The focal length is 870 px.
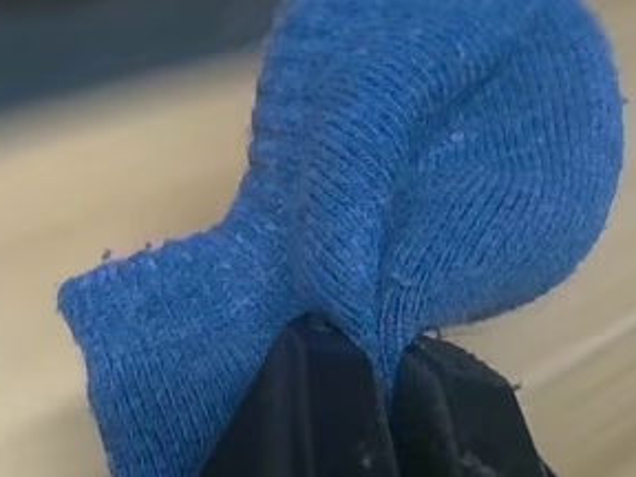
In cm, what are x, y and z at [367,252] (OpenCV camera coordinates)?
(0.5, 0.2, 9.3)

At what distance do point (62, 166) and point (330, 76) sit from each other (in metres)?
0.10

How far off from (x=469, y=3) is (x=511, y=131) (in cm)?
1.6

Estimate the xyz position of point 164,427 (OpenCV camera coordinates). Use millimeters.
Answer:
(-17, 21, 93)

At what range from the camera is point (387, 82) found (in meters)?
0.10

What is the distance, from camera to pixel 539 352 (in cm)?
19.3

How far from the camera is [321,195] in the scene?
0.10 m

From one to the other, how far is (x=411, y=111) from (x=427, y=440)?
0.04m

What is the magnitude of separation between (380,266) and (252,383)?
0.02m

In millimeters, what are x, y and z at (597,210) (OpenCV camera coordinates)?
(32, -3, 101)

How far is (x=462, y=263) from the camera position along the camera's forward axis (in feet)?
0.32

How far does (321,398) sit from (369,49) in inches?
1.66

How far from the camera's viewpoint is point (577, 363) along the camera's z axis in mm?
192

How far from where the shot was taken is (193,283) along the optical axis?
99 millimetres

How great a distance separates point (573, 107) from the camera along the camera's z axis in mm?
101

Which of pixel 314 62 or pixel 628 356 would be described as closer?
pixel 314 62

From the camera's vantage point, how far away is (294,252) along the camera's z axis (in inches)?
3.86

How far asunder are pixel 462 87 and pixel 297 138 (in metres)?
0.02

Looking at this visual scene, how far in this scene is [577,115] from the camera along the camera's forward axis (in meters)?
0.10
